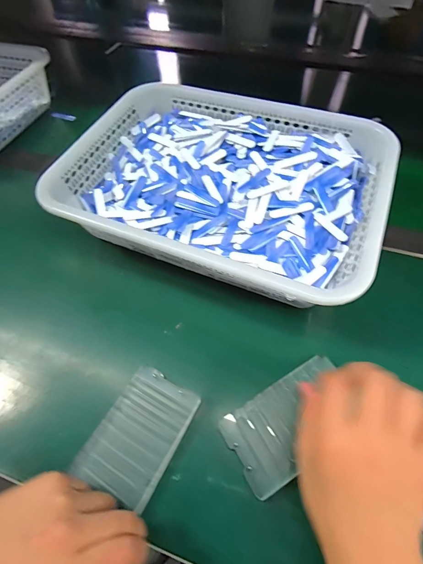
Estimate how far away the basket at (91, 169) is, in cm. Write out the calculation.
Endpoints: (39, 177), (383, 245)
Actual size: about 43.9 cm
Size in pixels = sqrt((383 - 39)^2 + (245 - 177)^2) = 351 px
Focal length: about 300 px
Distance = focal length * actual size / size in pixels = 300 * 43.9 / 351 = 37.5 cm
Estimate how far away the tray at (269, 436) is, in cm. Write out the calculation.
Endpoints: (223, 439), (334, 366)
Actual size: about 11.9 cm
Size in pixels = sqrt((334 - 223)^2 + (439 - 366)^2) = 133 px
Distance = focal length * actual size / size in pixels = 300 * 11.9 / 133 = 26.8 cm
